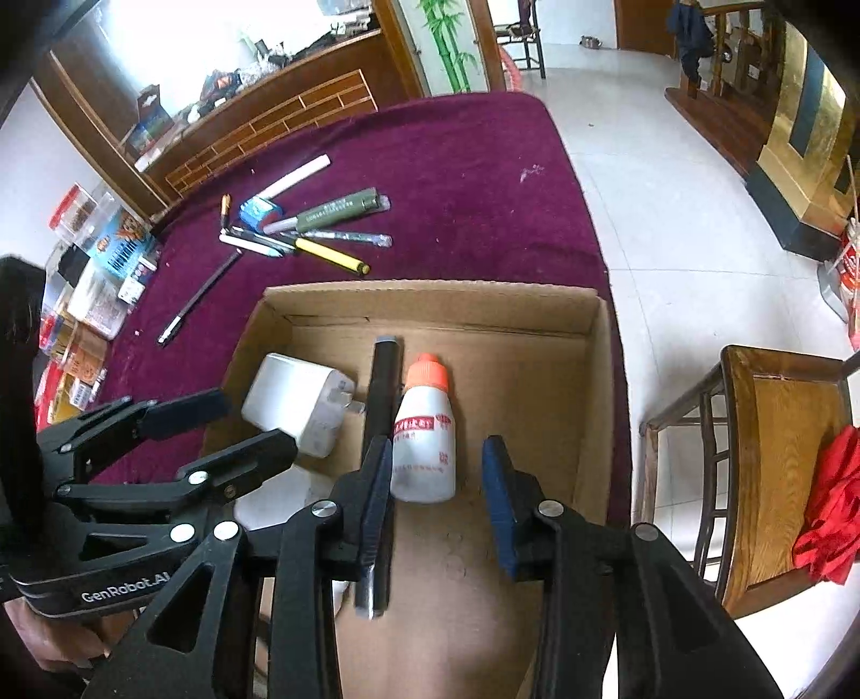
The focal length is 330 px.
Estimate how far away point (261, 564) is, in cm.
6.2
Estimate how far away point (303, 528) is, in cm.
7.0
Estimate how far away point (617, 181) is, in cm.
117.1
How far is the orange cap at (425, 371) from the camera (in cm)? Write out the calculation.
Physical span ≈ 1.9 cm
Edges: (408, 370), (446, 373)
Apparent span = √((446 - 408)² + (373 - 370)²) = 38 px
Depth = focal length × physical span / apparent span = 330 × 1.9 / 38 = 16.5 cm
